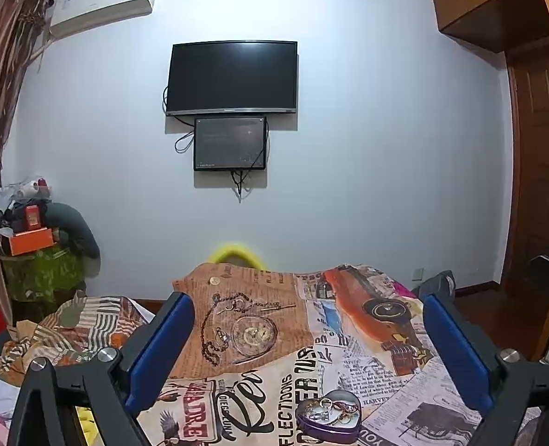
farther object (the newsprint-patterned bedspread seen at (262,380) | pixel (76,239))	pixel (76,239)
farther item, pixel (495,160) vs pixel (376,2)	pixel (495,160)
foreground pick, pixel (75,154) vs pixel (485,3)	pixel (485,3)
